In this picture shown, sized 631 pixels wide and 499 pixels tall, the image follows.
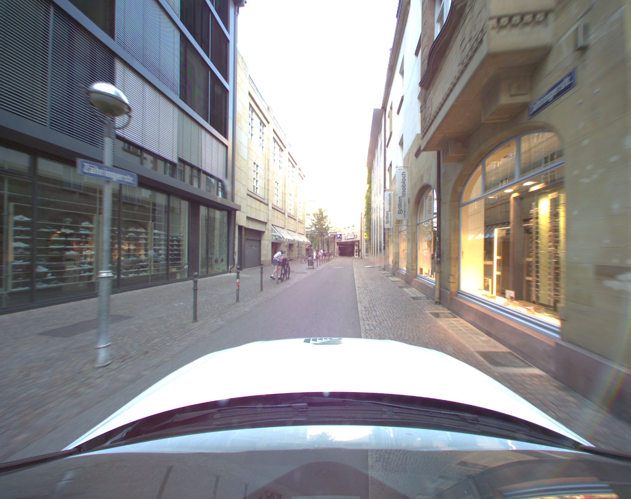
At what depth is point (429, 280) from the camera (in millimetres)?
8084

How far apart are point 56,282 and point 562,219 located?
11885 mm

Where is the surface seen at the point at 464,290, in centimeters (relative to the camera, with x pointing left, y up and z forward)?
(-352, -101, 576)

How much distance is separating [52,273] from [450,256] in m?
11.6

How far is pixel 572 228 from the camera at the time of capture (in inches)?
100

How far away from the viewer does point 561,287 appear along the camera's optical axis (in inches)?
105

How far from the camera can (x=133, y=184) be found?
3.51 metres

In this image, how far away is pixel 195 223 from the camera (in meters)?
11.4

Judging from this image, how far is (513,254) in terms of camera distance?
4.30 m

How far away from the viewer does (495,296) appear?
4.75 meters

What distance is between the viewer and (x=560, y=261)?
267 centimetres

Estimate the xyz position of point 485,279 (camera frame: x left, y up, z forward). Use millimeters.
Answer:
(-4279, -789, 6118)

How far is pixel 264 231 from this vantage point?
68.4ft

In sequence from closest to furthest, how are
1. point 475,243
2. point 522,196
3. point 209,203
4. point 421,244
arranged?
point 522,196, point 475,243, point 421,244, point 209,203

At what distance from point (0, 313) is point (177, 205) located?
655 cm

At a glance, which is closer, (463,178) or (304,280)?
(463,178)

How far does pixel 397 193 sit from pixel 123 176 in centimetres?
937

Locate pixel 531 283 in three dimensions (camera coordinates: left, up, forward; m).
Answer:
(-3.35, -0.55, 3.73)

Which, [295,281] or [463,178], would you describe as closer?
[463,178]

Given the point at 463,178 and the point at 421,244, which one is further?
the point at 421,244

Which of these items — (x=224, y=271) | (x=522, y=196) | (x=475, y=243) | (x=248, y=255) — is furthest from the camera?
(x=248, y=255)

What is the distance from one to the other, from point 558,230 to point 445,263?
350 centimetres

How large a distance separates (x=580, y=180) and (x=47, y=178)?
1029 cm
